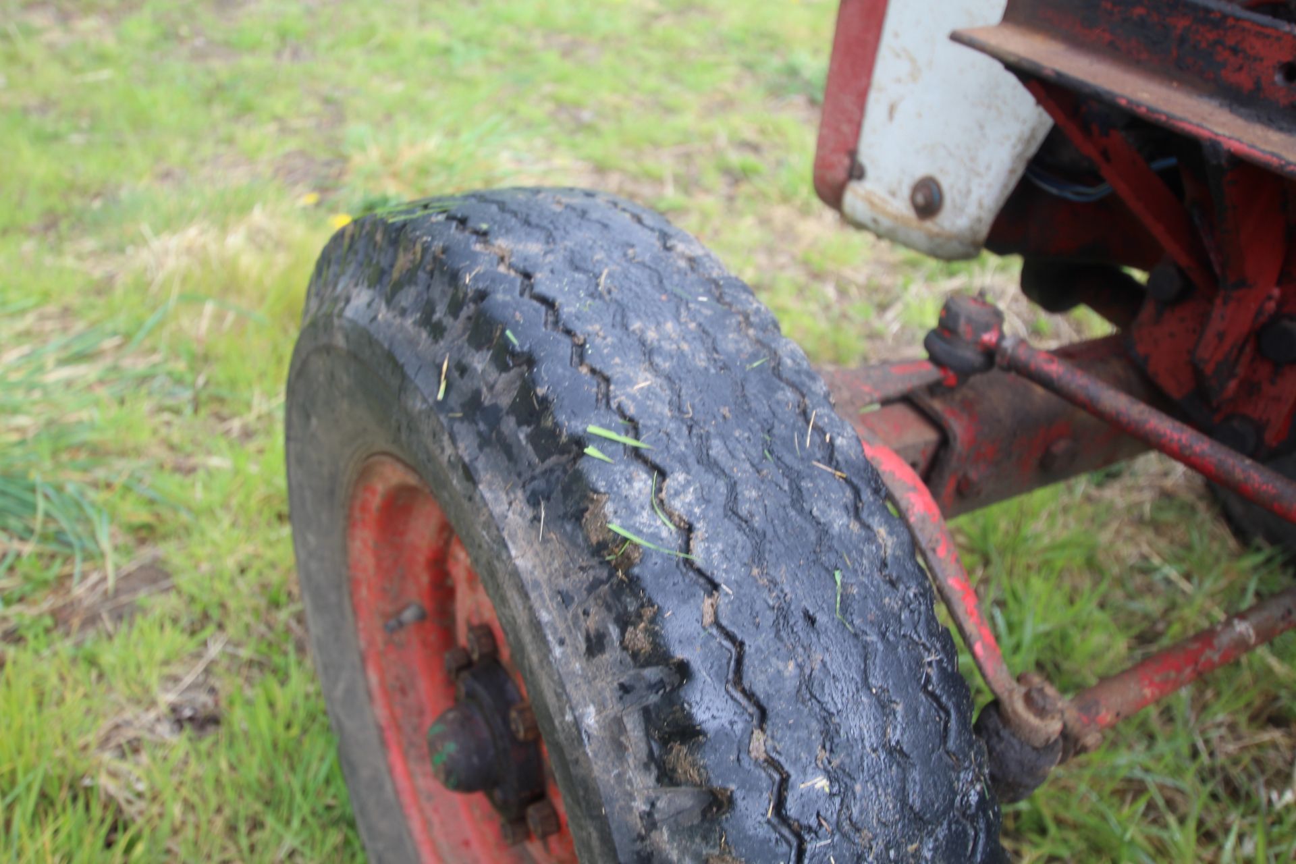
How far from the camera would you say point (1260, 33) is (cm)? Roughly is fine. About 76 cm
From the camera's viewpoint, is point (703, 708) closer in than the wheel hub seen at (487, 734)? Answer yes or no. Yes
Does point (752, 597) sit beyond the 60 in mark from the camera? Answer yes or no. No
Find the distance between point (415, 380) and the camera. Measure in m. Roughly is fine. About 0.81 m
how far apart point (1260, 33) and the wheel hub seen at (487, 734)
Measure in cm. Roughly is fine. About 64 cm
